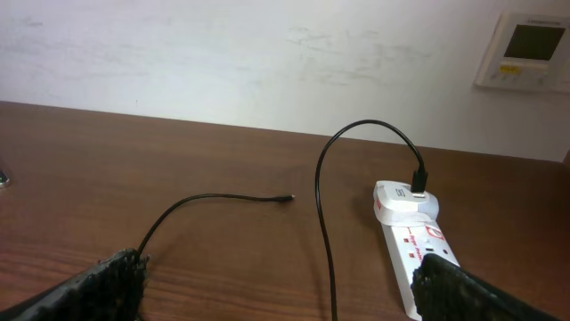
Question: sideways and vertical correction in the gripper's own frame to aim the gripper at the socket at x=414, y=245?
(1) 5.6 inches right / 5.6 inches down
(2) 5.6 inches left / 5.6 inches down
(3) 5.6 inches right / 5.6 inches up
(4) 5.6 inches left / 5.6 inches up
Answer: (1)

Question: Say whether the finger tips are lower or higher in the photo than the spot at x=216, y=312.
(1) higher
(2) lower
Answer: (1)

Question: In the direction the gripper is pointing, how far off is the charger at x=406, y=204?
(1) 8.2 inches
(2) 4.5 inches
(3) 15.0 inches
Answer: (1)

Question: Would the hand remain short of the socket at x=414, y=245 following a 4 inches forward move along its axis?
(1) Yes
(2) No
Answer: (1)

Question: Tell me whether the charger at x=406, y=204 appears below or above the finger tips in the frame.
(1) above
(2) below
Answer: (1)

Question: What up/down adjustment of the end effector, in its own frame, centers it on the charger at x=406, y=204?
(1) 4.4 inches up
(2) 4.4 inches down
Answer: (2)

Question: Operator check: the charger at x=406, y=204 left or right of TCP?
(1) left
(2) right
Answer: (2)

